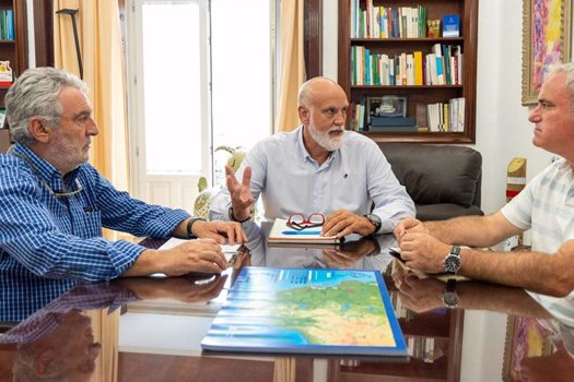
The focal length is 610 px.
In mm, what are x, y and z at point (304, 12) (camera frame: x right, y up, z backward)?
(136, 1381, -4700)

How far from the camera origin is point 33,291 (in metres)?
1.47

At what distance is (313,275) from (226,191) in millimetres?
1080

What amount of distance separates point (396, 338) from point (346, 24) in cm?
400

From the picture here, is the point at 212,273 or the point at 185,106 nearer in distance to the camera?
the point at 212,273

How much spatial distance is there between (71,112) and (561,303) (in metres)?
1.37

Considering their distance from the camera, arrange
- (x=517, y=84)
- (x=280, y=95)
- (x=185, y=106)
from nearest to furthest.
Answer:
1. (x=517, y=84)
2. (x=280, y=95)
3. (x=185, y=106)

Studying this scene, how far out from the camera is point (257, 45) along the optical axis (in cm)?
610

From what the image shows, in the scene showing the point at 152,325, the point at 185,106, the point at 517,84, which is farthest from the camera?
the point at 185,106

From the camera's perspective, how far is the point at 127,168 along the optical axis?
5424mm

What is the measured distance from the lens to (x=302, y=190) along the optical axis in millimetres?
2599

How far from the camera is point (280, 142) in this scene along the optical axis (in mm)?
2677

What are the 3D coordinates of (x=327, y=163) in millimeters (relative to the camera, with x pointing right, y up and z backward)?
(173, 119, -2601)

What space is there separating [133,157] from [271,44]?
6.82ft

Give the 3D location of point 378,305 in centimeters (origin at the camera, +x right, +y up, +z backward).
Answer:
(17, -21, -110)

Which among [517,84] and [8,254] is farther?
[517,84]

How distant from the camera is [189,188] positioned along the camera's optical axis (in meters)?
6.20

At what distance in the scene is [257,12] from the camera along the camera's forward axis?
19.9 feet

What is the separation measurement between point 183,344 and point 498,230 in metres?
1.25

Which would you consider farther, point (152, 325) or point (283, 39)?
point (283, 39)

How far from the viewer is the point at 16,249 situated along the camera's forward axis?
4.39 ft

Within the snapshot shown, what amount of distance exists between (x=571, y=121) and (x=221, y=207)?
1227 millimetres

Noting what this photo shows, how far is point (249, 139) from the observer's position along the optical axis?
246 inches
